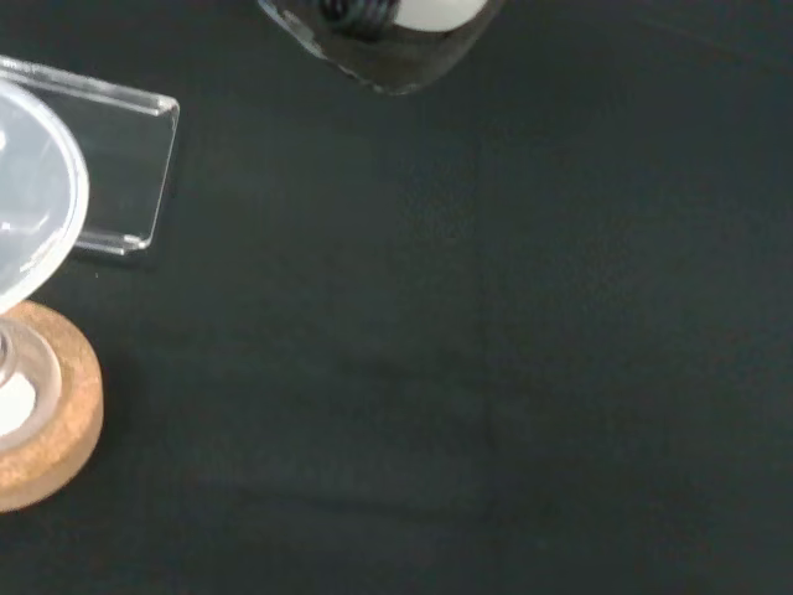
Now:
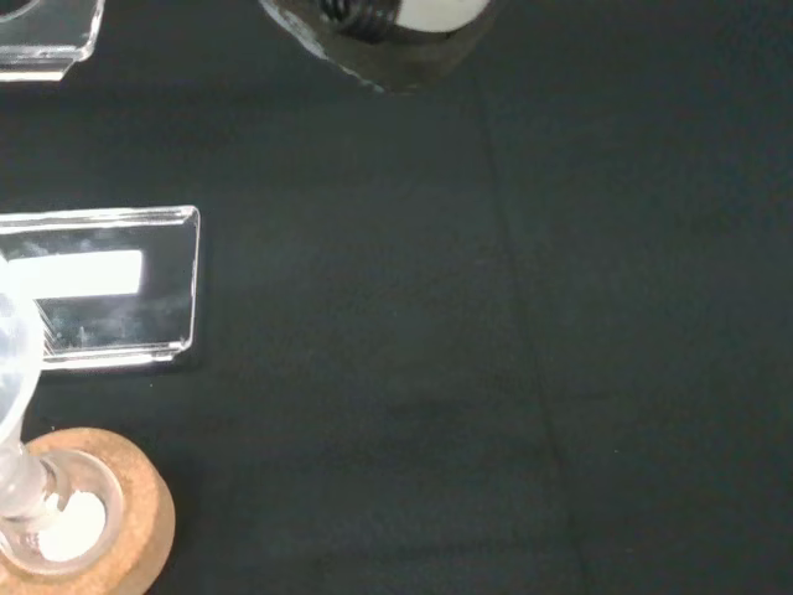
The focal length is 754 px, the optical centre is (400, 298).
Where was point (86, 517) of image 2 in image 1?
[16, 397]
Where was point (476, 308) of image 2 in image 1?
[438, 282]
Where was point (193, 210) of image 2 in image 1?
[174, 104]
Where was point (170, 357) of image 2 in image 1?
[122, 251]
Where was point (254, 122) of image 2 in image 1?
[251, 34]
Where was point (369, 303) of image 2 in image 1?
[338, 250]
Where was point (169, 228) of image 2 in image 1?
[143, 116]
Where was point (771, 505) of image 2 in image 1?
[664, 524]
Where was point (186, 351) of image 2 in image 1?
[143, 249]
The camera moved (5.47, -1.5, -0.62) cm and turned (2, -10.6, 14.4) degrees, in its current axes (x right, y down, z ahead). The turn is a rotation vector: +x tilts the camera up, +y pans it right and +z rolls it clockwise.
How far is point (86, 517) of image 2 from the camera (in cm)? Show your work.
Match in image 1: (16, 397)
Lens distortion: small
Corrected for the turn = (16, 397) rotated by (-2, 10.6, -14.4) degrees = (212, 486)
Disparity in x = 212 − 86 = 126 px
Pixels from centre = 212 − 400 = -188 px
Depth = (focal length × move right − pixels from centre × move ahead) / disparity = (754 × 5.47 − (-188) × (-0.62)) / 126 = (4124.38 − 116.56) / 126 = 4007.82 / 126 = 31.8 cm
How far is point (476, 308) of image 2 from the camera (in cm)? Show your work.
Match in image 1: (438, 282)
Lens distortion: small
Corrected for the turn = (438, 282) rotated by (-2, 10.6, -14.4) degrees = (577, 281)
Disparity in x = 577 − 476 = 101 px
Pixels from centre = 577 − 400 = 177 px
Depth = (focal length × move right − pixels from centre × move ahead) / disparity = (754 × 5.47 − 177 × (-0.62)) / 101 = (4124.38 − (-109.74)) / 101 = 4234.12 / 101 = 41.9 cm
